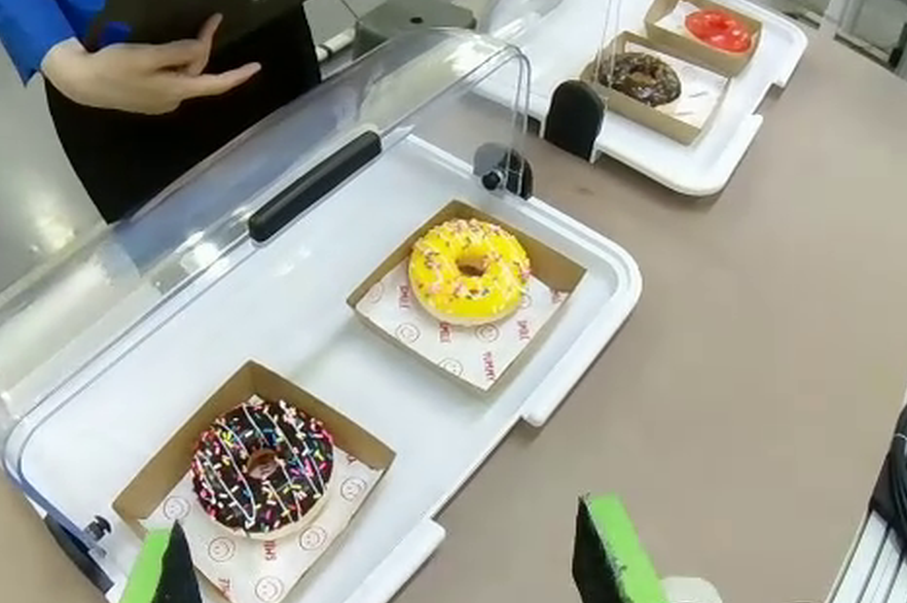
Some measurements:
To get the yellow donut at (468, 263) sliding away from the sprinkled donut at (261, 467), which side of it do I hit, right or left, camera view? Left
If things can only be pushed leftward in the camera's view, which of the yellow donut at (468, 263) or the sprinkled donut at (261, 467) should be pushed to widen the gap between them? The sprinkled donut
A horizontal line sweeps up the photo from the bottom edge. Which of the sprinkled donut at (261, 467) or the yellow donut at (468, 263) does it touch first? The sprinkled donut
